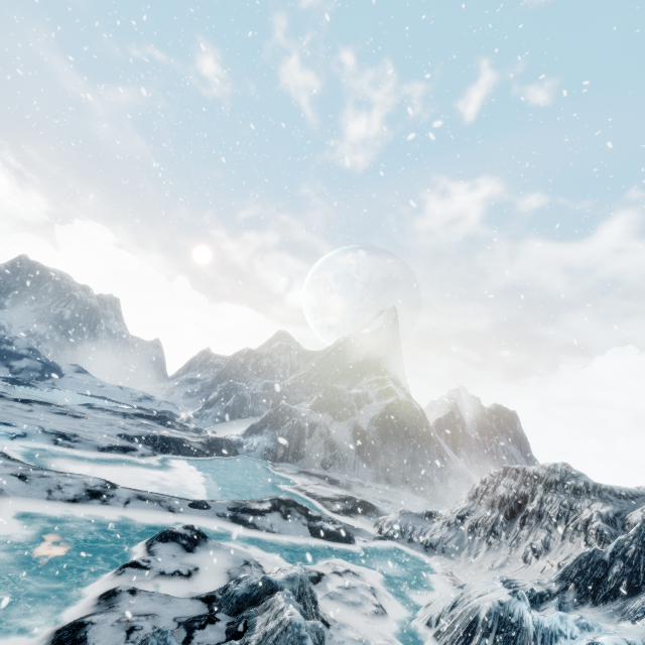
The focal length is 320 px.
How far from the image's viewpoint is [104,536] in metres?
8.70

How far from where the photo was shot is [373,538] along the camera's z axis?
14.2m

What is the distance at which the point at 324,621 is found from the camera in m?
6.63

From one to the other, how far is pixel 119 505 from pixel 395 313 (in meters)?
67.4

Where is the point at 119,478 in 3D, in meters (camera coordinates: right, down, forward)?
(-8.99, 6.90, 14.28)

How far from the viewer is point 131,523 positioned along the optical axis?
31.9 feet

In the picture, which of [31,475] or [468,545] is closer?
[31,475]

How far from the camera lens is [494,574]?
12.4 meters

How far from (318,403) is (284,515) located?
30.2 meters

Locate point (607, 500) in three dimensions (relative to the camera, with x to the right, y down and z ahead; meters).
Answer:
(11.75, 7.34, 13.31)

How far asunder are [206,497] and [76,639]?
36.3 feet

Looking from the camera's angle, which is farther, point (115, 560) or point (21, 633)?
point (115, 560)

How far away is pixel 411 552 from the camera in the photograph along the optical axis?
46.2 ft

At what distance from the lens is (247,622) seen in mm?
5117

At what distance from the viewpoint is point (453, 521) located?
1554 centimetres

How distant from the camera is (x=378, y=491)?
28.6 meters

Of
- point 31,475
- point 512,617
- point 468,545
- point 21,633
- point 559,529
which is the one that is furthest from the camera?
point 468,545

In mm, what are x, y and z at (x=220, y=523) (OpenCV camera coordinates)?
(-3586, 7048, 11305)

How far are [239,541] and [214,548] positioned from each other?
1704 millimetres

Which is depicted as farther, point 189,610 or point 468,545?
point 468,545

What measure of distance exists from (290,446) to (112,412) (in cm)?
1762

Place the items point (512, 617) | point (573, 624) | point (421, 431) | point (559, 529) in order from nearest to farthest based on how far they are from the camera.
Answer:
point (512, 617)
point (573, 624)
point (559, 529)
point (421, 431)

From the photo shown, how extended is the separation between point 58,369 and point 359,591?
68.1 meters
